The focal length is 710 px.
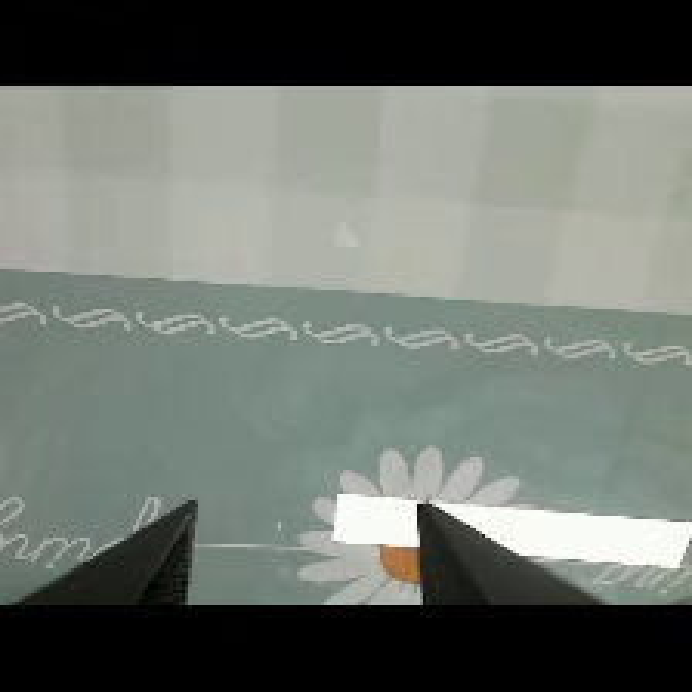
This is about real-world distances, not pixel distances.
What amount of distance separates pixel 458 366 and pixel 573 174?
0.313 feet

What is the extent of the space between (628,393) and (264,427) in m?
0.177

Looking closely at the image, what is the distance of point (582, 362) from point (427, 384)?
0.073 m

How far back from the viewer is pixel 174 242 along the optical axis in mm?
302

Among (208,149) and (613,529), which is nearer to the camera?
(208,149)

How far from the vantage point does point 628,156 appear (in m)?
0.294

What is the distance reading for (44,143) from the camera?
0.283 meters

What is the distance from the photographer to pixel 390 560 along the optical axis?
37.9cm

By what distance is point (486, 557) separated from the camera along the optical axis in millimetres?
155

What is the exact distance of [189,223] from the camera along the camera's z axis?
0.299 m

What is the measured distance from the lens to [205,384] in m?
0.332

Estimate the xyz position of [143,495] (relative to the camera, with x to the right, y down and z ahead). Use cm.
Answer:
(-7.9, 5.6, 35.6)

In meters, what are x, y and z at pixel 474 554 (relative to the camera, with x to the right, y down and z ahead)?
(0.038, 0.038, 0.157)

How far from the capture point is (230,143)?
0.285 m

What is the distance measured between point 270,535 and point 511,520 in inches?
4.98

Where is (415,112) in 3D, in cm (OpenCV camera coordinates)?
(4.6, -10.9, 28.3)

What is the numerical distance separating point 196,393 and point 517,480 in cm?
16.8

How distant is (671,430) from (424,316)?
142 mm

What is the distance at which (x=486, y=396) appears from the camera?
0.340 meters
